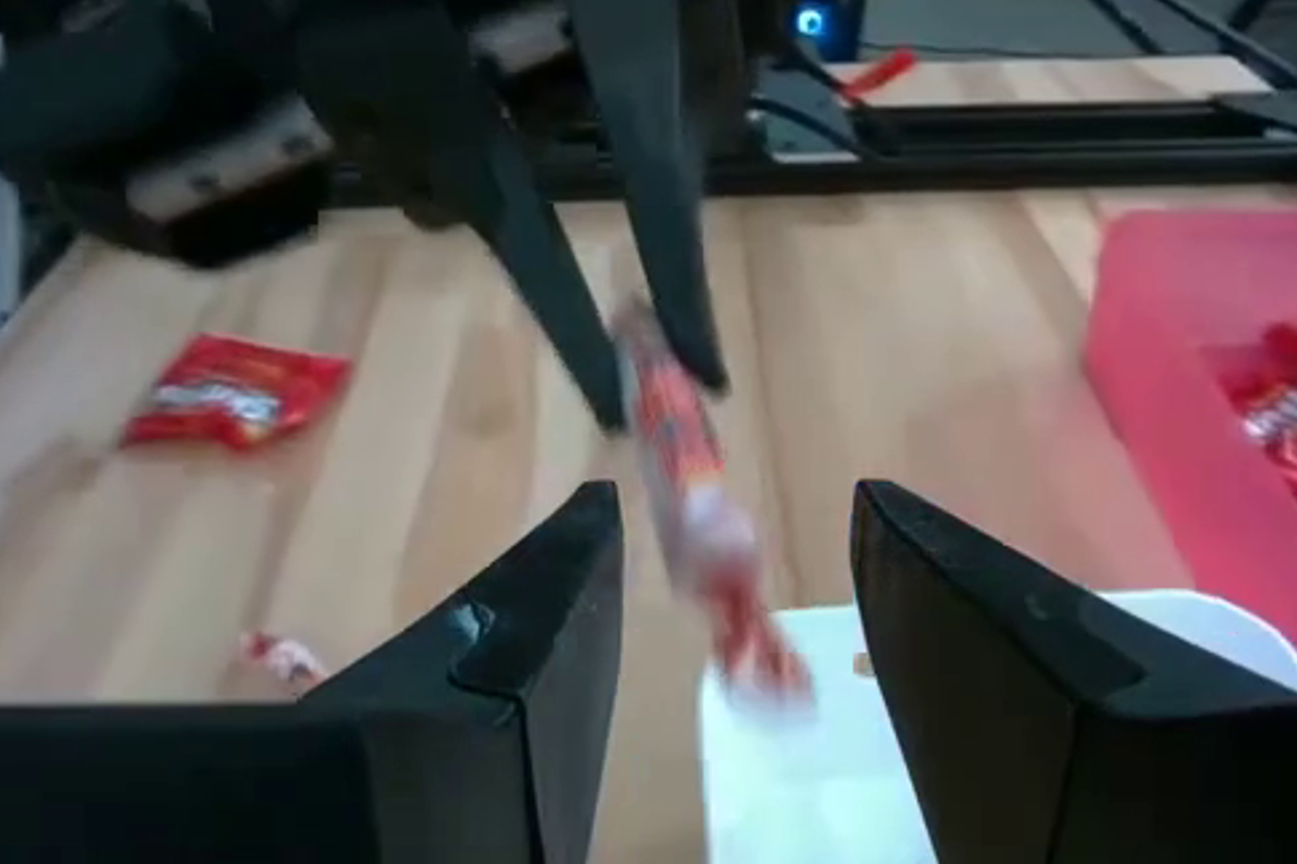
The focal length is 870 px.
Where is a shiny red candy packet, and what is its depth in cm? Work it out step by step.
Pixel: (239, 394)
Opposite edges: (154, 388), (330, 400)
Size in pixels = sqrt((330 - 154)**2 + (400 - 388)**2) = 176 px
Physical size ~ 8.0 cm
Distance = focal length * physical size / size in pixels = 870 * 8.0 / 176 = 39.5 cm
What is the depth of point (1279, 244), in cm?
37.7
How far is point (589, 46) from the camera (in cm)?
14.3
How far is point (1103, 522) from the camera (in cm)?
32.6
